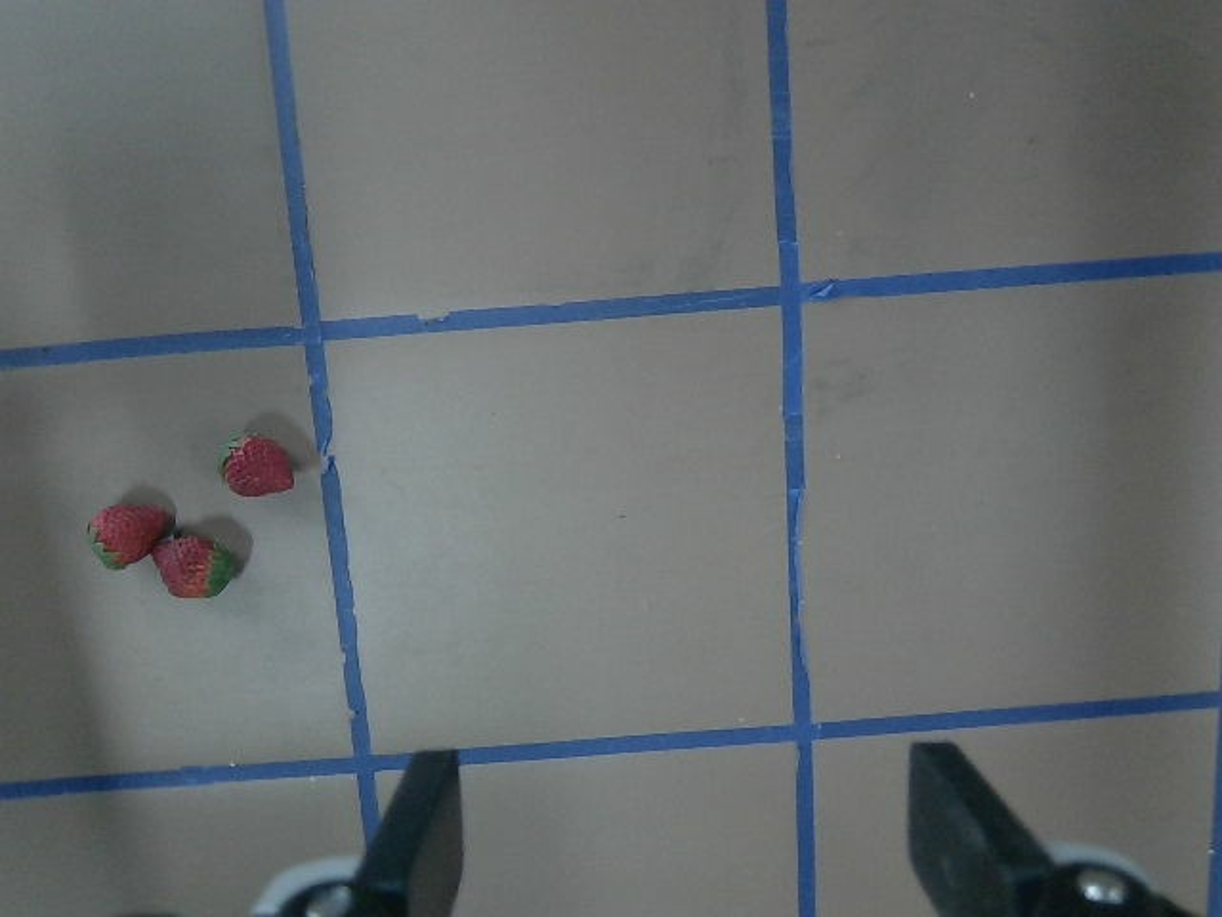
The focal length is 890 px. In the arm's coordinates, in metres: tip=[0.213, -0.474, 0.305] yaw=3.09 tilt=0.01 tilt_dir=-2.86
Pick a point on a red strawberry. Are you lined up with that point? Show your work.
Red strawberry: pixel (125, 533)
Going straight down, the gripper lands at: (634, 512)
Offset right in the image ≈ -0.254 m
Offset up in the image ≈ 0.000 m
Image right, in the arm's axes = (cos(yaw), sin(yaw)) = (cos(3.09), sin(3.09)) = (-0.999, 0.052)
Image up, in the arm's axes = (-sin(yaw), cos(yaw)) = (-0.052, -0.999)
Move = offset right × image right + offset up × image up = -0.254 × (-0.999, 0.052) + 0.000 × (-0.052, -0.999) = (0.254, -0.013) m
Target = tip + move = (0.213, -0.474) + (0.254, -0.013) = (0.467, -0.487) m
Distance to move = √(0.254² + (-0.013)²) = 0.254 m
Lined up (within 0.02 m)? 0.254 ≥ 0.02, so no
